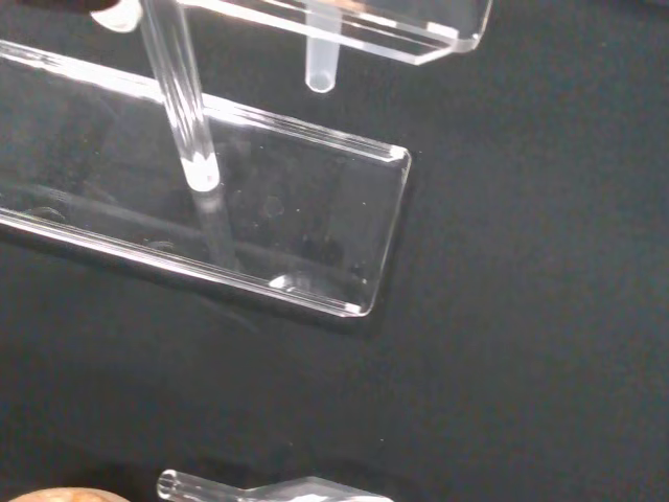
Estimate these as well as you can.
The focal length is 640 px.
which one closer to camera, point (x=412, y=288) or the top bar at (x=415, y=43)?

the top bar at (x=415, y=43)

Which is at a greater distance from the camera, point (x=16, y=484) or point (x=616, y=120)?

point (x=616, y=120)

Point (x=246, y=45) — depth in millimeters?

approx. 363 millimetres

